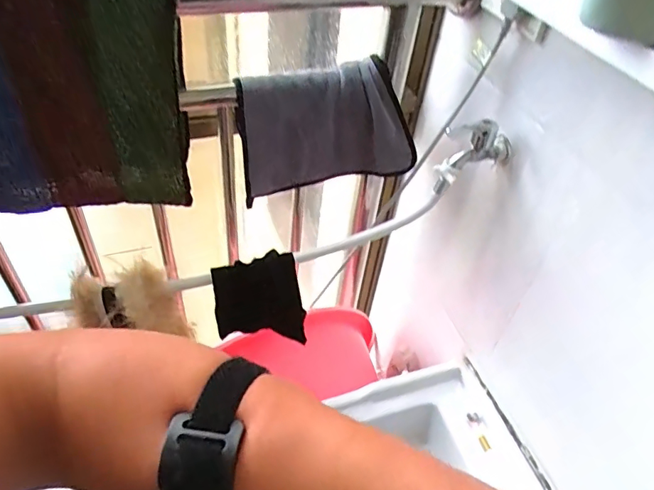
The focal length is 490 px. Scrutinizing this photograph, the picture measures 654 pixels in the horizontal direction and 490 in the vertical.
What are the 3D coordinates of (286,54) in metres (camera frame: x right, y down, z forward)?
(-0.062, -0.294, 0.761)

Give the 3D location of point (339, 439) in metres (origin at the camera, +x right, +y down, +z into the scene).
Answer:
(0.006, 0.088, 0.225)

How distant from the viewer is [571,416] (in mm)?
820

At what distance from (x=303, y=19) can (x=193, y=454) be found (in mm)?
619

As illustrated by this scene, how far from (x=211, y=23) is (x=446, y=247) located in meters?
0.632

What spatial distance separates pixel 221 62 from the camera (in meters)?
0.714

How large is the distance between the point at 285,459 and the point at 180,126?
0.519 meters

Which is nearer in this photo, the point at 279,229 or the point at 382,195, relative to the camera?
the point at 382,195

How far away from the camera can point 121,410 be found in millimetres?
235

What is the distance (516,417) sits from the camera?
0.854 metres

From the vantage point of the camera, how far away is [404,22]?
2.177 feet

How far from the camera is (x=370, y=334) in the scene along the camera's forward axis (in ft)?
3.808

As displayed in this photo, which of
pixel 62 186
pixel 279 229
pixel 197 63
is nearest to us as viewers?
pixel 62 186

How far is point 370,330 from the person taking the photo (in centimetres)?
115.3

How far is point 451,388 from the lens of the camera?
2.662 ft

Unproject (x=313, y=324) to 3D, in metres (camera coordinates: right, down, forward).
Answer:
(-0.024, 0.146, 0.900)

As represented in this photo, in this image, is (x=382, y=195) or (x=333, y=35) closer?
(x=333, y=35)

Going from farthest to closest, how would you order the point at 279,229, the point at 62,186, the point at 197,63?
the point at 279,229
the point at 197,63
the point at 62,186

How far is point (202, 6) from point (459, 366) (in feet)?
2.160

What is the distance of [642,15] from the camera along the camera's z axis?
0.933 ft

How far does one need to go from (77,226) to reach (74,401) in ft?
1.661

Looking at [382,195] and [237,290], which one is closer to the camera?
[237,290]

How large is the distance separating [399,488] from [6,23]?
0.531m
